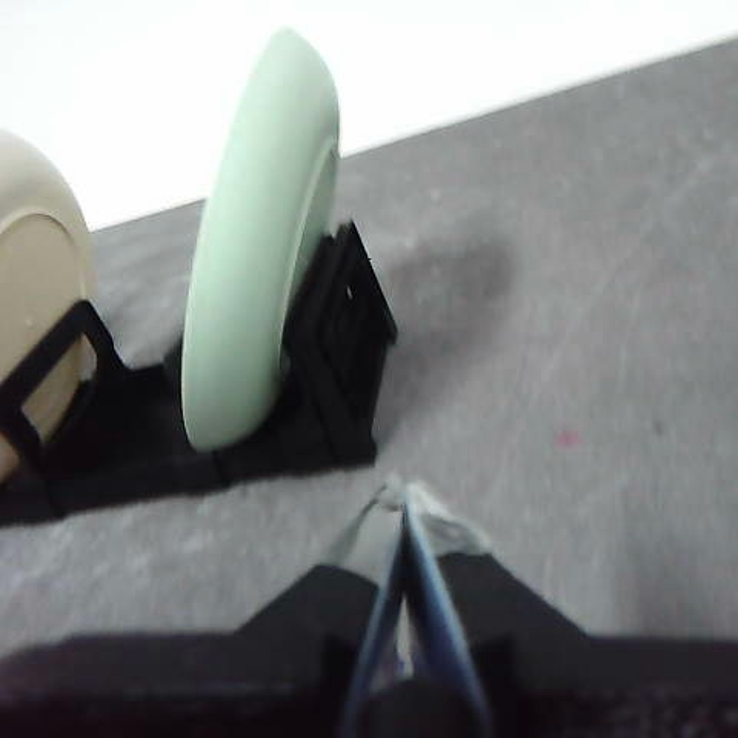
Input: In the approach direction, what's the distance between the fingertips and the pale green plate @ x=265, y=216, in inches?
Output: 5 in
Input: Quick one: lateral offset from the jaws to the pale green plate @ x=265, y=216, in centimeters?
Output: 5 cm left
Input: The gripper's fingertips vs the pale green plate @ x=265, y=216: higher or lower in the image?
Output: lower
